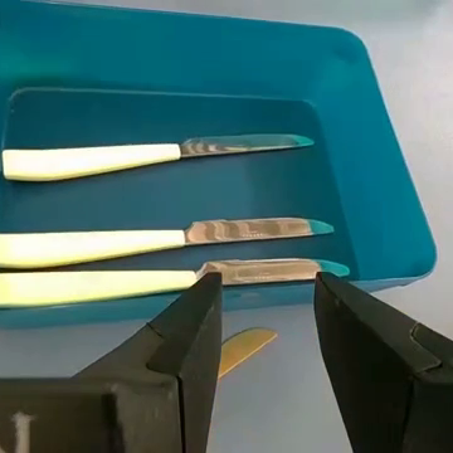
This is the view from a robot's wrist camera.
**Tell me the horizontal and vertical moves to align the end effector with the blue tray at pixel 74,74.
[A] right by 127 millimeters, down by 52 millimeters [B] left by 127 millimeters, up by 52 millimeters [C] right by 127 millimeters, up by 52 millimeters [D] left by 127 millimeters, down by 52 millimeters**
[B] left by 127 millimeters, up by 52 millimeters

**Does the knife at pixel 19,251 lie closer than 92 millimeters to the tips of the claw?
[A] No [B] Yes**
[A] No

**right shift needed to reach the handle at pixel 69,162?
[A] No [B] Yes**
[A] No

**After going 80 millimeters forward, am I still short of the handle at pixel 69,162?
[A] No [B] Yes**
[B] Yes

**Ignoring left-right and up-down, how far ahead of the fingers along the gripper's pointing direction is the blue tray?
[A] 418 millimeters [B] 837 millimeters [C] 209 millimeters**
[C] 209 millimeters

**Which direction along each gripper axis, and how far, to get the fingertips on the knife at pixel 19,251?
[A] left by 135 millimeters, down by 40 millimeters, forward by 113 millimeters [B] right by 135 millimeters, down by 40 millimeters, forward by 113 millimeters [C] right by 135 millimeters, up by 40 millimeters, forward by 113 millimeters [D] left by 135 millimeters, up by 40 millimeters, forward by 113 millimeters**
[A] left by 135 millimeters, down by 40 millimeters, forward by 113 millimeters

